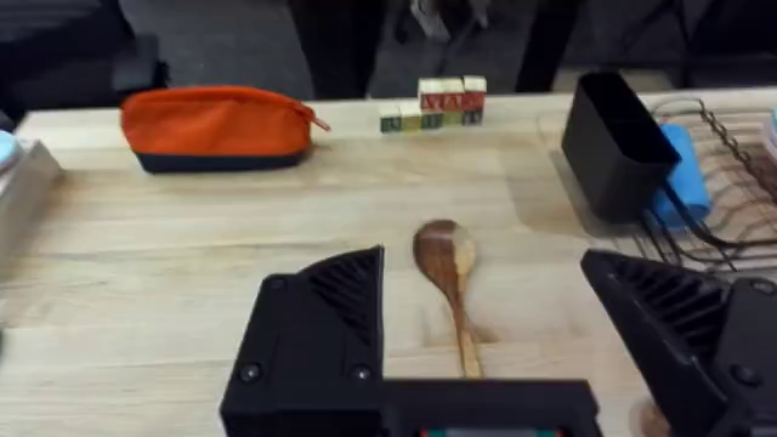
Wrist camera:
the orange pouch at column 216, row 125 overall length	25.3 cm
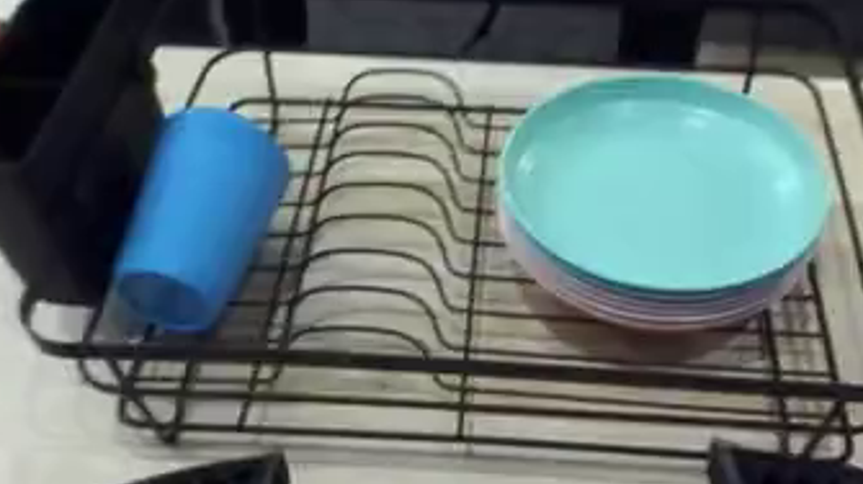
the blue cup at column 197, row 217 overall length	11.9 cm
